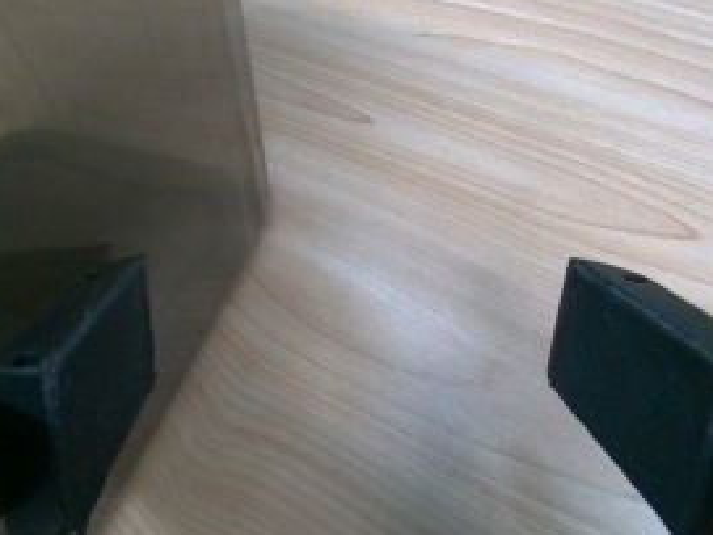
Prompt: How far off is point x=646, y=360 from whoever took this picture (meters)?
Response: 0.08 meters.

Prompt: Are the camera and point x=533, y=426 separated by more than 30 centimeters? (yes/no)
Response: No.

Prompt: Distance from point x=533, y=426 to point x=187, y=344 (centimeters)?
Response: 9 centimeters.

